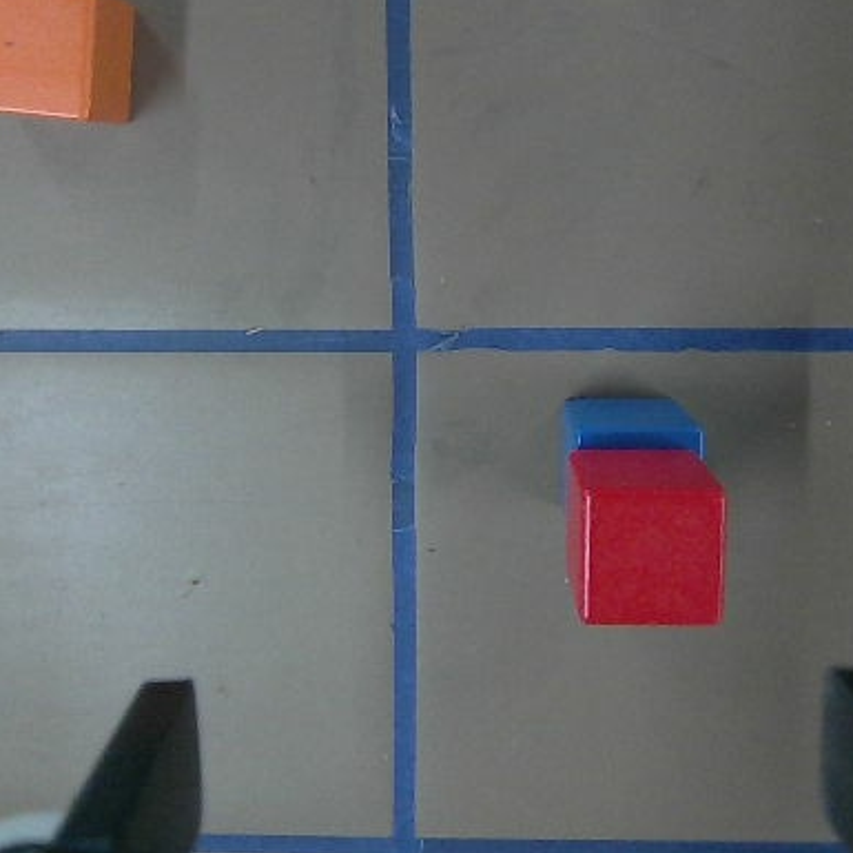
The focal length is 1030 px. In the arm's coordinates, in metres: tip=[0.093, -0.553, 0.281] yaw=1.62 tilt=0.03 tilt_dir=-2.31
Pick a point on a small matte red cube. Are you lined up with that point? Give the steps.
Small matte red cube: pixel (641, 508)
Going straight down, the gripper lands at: (470, 399)
Offset right in the picture ~ 0.056 m
Offset up in the picture ~ -0.023 m
Picture right, in the arm's axes = (cos(yaw), sin(yaw)) = (cos(1.62), sin(1.62)) = (-0.049, 0.999)
Picture up, in the arm's axes = (-sin(yaw), cos(yaw)) = (-0.999, -0.049)
Move = offset right * picture right + offset up * picture up = 0.056 * (-0.049, 0.999) + (-0.023) * (-0.999, -0.049) = (0.020, 0.057) m
New position = tip + move = (0.093, -0.553) + (0.020, 0.057) = (0.113, -0.496) m
Distance to move = sqrt(0.020**2 + 0.057**2) = 0.060 m
Lined up (within 0.02 m)? 0.060 >= 0.02, so no
